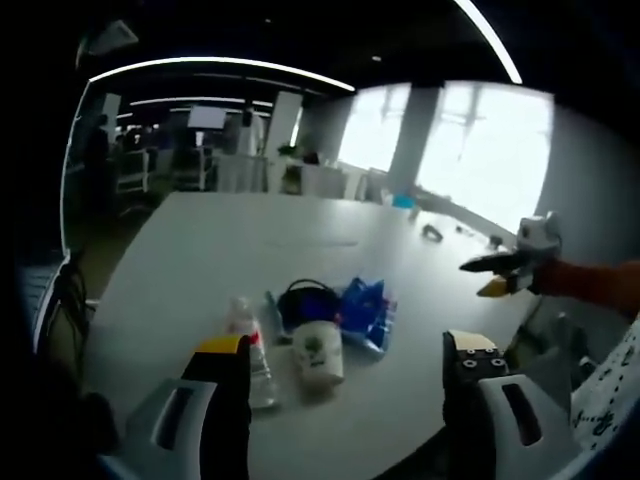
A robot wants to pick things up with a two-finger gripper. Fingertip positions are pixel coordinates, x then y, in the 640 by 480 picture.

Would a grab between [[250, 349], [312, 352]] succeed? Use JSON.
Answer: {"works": false, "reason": "finger_hits_object"}

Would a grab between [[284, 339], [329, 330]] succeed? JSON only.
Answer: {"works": false, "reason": "slips"}

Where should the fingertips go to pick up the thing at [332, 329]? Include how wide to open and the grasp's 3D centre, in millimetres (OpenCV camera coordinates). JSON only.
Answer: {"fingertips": [[287, 357], [347, 355]], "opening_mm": 86, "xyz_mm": [-29, 153, 264]}

